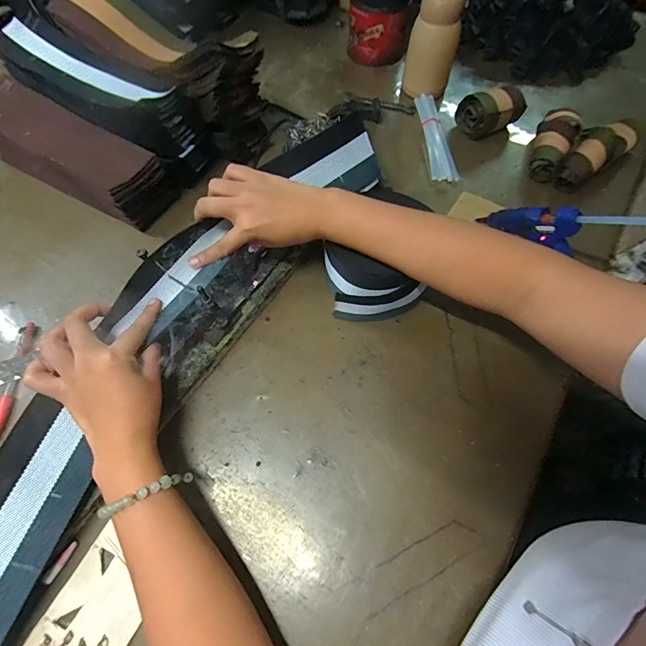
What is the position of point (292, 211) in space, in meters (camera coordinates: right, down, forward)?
(-0.030, -0.110, 0.357)

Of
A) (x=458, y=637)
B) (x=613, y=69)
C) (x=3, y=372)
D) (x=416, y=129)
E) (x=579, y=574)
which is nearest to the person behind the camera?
(x=579, y=574)

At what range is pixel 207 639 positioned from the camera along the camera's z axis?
0.825ft

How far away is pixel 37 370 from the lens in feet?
1.00

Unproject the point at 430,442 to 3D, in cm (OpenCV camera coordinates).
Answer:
(11.1, 12.2, 37.2)

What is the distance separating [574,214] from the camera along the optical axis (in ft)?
1.23

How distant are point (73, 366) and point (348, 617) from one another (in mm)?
316

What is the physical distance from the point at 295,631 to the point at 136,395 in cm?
24.0

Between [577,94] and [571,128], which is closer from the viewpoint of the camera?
[571,128]

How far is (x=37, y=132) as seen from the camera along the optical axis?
0.48 m

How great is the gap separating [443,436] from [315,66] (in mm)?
678

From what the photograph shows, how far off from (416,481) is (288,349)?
0.631 feet

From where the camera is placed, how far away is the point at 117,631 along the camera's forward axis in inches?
12.09

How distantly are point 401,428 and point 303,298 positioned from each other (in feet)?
0.61

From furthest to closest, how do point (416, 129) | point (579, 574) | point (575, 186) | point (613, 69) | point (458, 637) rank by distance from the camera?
point (613, 69) > point (416, 129) > point (575, 186) > point (458, 637) > point (579, 574)

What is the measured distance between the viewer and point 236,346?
420 millimetres

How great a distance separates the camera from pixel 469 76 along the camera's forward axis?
0.64 meters

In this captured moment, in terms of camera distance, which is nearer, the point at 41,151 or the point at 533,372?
the point at 533,372

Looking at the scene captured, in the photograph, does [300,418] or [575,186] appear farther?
[575,186]

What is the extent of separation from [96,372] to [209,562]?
0.18m

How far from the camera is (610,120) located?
1.888 feet

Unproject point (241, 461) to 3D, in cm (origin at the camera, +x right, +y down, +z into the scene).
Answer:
(-8.2, 13.9, 36.6)

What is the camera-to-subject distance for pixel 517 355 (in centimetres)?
41.0
